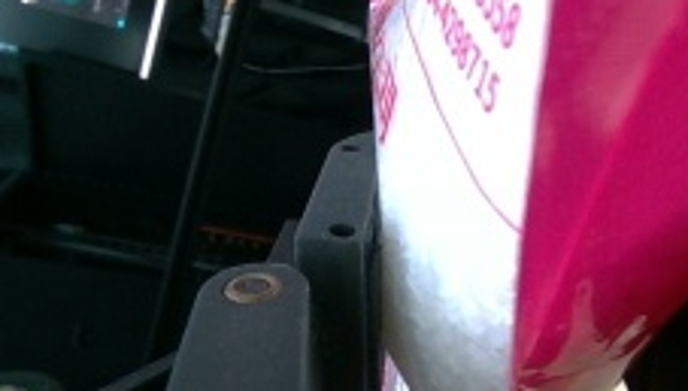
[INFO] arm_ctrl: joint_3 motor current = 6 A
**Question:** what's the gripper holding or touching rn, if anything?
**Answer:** It's up against a pink and white plastic packet with pink printing on it.

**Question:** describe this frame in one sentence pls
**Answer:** A close-up of dark grey gripper parts next to a shiny pink and white packet, with a dark, cluttered background behind.

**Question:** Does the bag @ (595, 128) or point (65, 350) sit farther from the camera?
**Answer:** Point (65, 350)

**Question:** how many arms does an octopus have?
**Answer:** An octopus has eight arms.

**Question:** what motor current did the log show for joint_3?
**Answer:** 6 A

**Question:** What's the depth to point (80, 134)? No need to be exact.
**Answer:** Approximately 2.8 m

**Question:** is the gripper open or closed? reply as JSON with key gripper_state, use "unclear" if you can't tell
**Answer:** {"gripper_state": "unclear"}

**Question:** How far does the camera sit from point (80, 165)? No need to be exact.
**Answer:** Approximately 2.8 m

